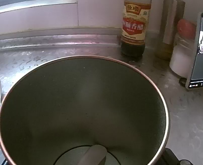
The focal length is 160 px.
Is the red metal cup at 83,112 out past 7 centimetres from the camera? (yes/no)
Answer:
Yes.
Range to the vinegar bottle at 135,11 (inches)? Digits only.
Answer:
12.4
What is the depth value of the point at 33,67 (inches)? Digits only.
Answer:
13.5
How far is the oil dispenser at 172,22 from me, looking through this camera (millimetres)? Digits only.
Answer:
337
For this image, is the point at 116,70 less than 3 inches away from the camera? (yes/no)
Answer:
No.
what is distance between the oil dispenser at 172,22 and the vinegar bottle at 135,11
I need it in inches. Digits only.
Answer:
4.0
